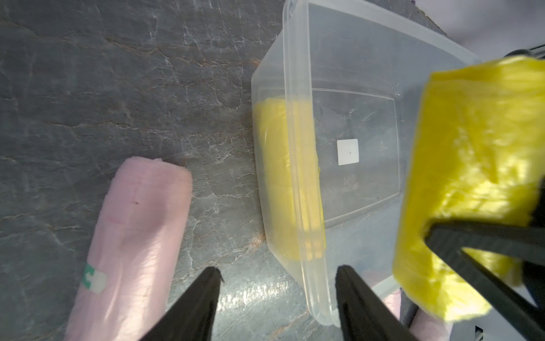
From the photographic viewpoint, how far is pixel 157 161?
0.12 metres

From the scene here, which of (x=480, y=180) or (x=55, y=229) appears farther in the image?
(x=55, y=229)

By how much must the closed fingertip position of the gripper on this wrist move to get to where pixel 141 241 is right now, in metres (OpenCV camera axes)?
(-0.074, -0.012, 0.012)

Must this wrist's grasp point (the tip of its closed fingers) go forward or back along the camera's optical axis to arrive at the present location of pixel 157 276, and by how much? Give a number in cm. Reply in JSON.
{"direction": "forward", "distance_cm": 1.9}

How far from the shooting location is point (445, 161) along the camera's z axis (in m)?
0.10

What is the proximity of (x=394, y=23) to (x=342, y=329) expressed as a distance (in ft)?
0.64

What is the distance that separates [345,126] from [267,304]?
0.22m

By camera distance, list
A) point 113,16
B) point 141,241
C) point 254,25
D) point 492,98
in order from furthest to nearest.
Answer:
1. point 254,25
2. point 113,16
3. point 141,241
4. point 492,98

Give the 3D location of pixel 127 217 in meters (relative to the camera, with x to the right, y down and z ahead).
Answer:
(-0.080, 0.025, 0.105)

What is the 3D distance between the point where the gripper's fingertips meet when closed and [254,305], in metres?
0.13

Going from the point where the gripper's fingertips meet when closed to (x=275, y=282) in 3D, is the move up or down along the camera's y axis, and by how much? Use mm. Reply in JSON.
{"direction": "down", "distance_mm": 65}

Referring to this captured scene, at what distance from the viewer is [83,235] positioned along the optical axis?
13.0 cm

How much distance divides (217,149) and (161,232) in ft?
0.27

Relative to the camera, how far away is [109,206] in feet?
0.35

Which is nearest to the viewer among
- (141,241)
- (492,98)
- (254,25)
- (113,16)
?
(492,98)

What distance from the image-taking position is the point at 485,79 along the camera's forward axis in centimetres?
8.4

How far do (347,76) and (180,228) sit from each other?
0.26 meters

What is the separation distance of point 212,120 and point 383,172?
0.869ft

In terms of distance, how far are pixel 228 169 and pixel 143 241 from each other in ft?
0.28

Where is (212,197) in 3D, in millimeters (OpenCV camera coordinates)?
(-55, 25, 172)

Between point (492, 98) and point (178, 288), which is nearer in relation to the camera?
point (492, 98)

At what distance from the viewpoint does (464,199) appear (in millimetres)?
93

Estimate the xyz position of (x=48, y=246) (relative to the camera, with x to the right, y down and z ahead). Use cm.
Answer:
(-14.4, 4.7, 12.2)

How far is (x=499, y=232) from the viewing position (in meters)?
0.09

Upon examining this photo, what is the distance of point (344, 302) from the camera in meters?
0.09

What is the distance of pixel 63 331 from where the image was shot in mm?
125

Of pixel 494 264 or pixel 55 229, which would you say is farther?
pixel 55 229
